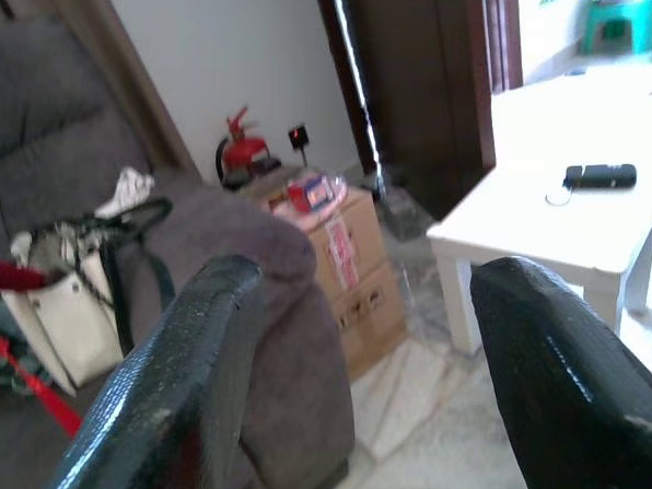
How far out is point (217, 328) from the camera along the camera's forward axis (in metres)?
0.07

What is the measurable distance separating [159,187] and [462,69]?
27.51 inches

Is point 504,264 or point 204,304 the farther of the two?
point 504,264

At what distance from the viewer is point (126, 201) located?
0.91 metres

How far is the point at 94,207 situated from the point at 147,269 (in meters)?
0.36

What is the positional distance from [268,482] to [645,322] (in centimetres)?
84.1

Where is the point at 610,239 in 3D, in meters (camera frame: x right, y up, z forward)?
(0.481, 0.009, 0.733)

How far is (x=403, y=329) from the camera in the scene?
1124 millimetres

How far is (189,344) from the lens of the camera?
64 mm

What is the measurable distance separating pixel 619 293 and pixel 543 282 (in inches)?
29.59

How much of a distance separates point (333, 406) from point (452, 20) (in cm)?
81.9

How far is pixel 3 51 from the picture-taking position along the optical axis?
0.89 metres

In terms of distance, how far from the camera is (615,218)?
77.2 centimetres

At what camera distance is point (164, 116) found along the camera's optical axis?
1269mm

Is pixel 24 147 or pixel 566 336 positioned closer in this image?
pixel 566 336

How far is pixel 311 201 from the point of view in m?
0.91

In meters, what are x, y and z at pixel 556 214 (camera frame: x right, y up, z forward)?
(0.434, 0.056, 0.823)

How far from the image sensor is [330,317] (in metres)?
0.71

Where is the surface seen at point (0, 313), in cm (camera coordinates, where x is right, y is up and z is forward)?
(-48.0, -10.2, 66.3)

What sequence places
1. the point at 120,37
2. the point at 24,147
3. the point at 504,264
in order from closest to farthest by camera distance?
the point at 504,264
the point at 24,147
the point at 120,37

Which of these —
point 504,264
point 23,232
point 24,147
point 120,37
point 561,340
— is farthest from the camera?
point 120,37

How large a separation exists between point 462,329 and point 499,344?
97.2 cm

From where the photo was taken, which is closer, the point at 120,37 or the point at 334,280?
the point at 334,280
